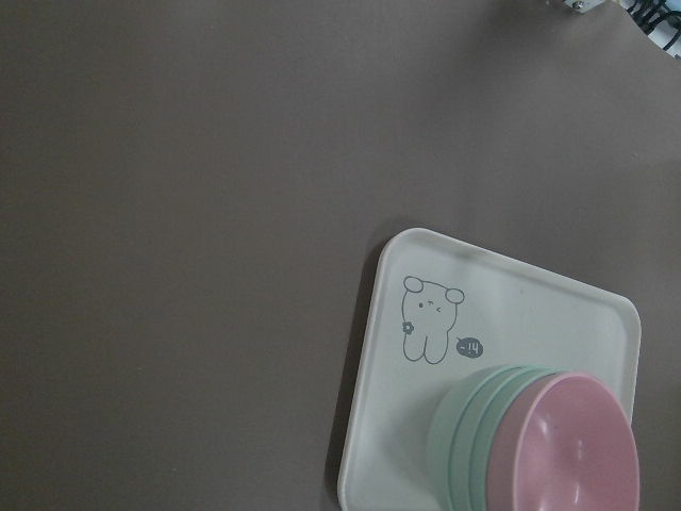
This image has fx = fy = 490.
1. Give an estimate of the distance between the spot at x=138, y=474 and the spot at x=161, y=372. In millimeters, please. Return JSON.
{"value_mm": 60}
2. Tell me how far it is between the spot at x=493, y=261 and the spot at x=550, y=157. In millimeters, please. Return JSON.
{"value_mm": 126}
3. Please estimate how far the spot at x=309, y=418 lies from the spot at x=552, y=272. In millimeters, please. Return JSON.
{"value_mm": 263}
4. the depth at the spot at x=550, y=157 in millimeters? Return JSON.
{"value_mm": 457}
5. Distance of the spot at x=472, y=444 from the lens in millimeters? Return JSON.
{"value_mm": 307}
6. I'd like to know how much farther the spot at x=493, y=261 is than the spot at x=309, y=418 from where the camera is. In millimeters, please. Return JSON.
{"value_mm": 74}
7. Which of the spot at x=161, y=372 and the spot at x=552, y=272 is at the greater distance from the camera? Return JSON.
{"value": "spot at x=552, y=272"}
